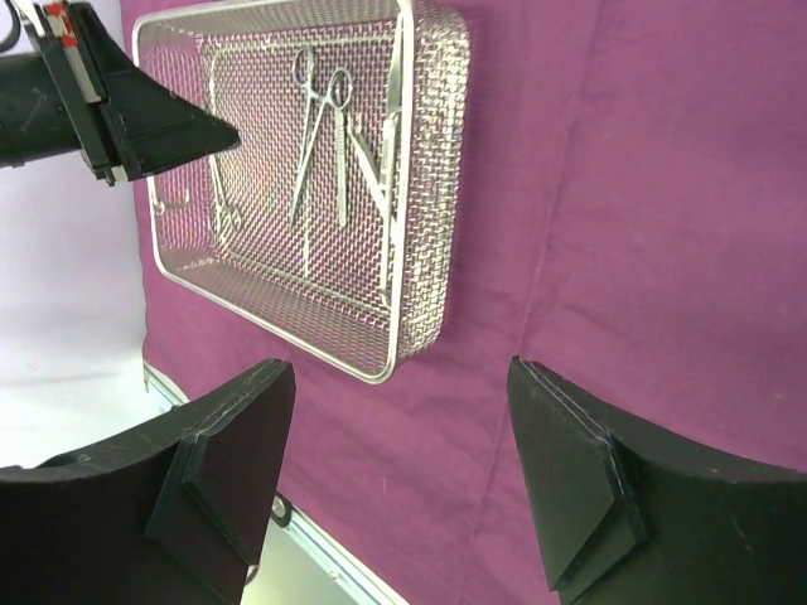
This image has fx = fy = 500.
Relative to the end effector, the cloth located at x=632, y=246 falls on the right.
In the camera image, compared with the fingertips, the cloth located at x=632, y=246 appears higher.
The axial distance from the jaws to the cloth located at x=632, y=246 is 0.118 m.
